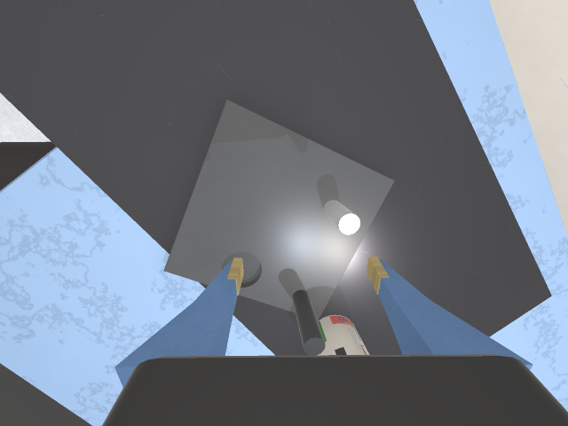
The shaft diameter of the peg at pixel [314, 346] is 18 mm.
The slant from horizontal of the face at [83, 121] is 0°.
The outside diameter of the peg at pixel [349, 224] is 17 mm.
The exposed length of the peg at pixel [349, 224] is 46 mm.
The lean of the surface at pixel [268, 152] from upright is 90°.
